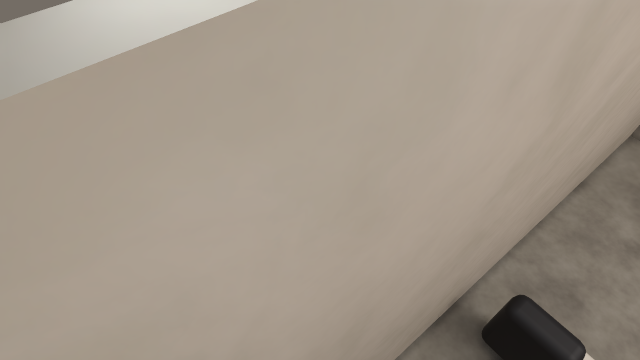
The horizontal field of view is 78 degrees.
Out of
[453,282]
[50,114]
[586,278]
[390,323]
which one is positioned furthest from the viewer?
[586,278]

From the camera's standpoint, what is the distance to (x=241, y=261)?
14.07 inches

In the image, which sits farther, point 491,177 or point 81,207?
point 491,177

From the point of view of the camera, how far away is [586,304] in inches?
80.17

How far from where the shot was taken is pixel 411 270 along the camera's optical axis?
33.75 inches

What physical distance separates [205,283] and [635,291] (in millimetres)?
2505

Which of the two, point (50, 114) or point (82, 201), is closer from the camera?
point (50, 114)

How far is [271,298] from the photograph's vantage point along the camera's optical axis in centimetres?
45.5

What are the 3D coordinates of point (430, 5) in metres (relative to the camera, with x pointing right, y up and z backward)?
(0.083, 0.131, -0.300)

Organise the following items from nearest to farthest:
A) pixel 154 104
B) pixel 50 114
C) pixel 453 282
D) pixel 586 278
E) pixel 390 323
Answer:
pixel 50 114, pixel 154 104, pixel 390 323, pixel 453 282, pixel 586 278

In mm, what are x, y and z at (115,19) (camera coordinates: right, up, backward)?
(-98, 77, -191)

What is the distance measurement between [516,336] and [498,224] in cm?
67.6

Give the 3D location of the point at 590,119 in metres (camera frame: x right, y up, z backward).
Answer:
(0.781, 0.175, -1.153)

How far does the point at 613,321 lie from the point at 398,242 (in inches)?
77.69

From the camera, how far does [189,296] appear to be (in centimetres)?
33.7

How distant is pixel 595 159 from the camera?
213.8 cm

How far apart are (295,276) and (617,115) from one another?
1617mm

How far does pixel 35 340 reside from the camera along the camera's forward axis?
25.1 centimetres

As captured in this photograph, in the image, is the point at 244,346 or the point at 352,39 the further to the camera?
the point at 244,346

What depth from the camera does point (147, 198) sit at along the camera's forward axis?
23.7 cm

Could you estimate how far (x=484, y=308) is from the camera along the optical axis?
202.7cm

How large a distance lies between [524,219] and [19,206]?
1835mm
